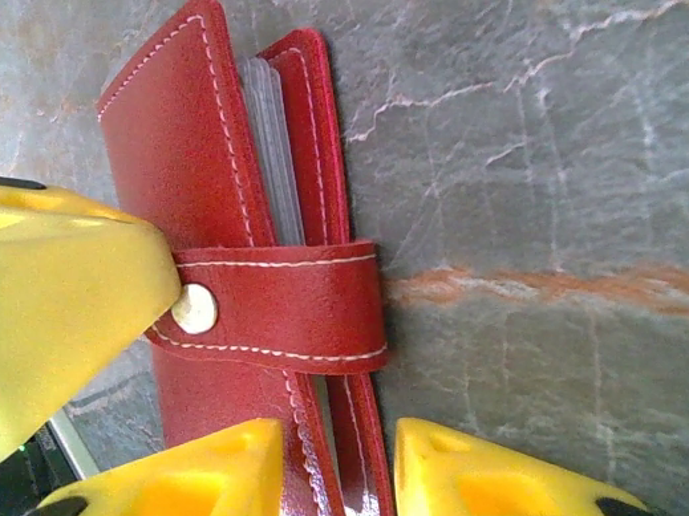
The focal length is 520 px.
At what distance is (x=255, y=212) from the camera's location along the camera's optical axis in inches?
3.64

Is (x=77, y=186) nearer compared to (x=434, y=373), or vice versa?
(x=434, y=373)

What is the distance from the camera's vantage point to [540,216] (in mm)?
71

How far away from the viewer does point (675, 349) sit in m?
0.062

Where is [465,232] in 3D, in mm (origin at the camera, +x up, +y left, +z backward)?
(4, -19, -81)

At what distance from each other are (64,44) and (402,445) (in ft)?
0.690

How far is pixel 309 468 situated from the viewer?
0.097 m

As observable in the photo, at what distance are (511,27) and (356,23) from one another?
0.100ft

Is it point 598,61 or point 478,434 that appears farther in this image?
point 478,434

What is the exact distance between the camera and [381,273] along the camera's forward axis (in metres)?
0.096

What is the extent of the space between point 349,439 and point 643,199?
0.216ft

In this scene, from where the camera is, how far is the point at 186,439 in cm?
13.2

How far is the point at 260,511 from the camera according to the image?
2.77 inches

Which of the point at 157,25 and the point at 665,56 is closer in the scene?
the point at 665,56

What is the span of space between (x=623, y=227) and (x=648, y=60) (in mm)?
19

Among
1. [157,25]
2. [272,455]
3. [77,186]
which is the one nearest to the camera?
[272,455]

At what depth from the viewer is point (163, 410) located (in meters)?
0.141

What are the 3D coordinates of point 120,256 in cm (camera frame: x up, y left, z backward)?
(0.0, 3.8, -8.7)

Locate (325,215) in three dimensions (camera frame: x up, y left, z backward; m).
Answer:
(0.008, 0.003, -0.096)

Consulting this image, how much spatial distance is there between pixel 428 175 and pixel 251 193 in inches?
1.24

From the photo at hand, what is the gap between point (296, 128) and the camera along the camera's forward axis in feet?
0.319

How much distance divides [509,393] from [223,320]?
5.2 cm

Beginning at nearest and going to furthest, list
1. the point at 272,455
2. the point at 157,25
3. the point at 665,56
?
the point at 665,56 < the point at 272,455 < the point at 157,25
